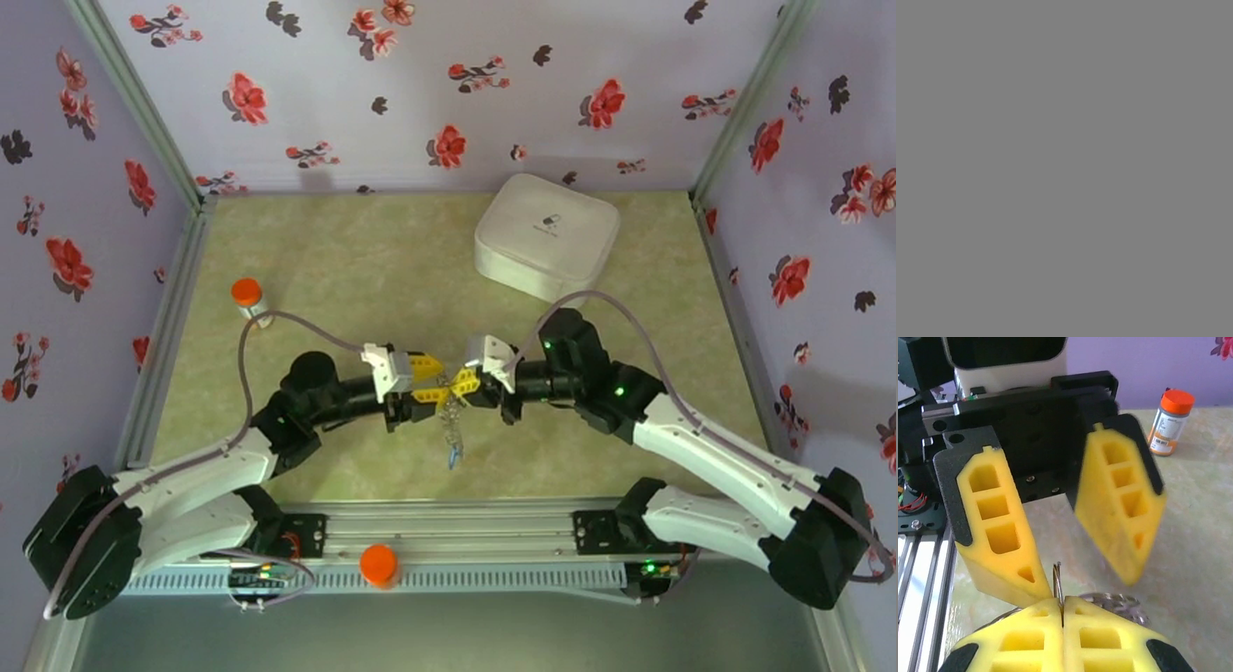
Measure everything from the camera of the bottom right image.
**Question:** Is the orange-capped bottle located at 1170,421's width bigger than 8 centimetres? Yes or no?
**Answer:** no

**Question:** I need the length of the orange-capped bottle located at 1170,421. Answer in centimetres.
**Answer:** 11.7

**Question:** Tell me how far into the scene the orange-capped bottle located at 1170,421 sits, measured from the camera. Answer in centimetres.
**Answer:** 46.5

